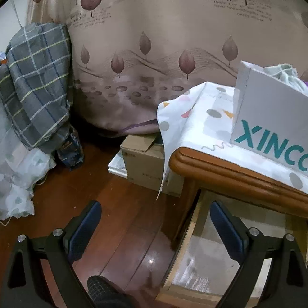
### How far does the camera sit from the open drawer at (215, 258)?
25.2cm

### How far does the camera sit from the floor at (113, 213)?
61.6cm

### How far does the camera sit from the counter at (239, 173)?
16.1cm

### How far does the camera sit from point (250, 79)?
12.9cm

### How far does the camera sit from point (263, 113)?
14.4cm

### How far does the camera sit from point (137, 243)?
51.4cm

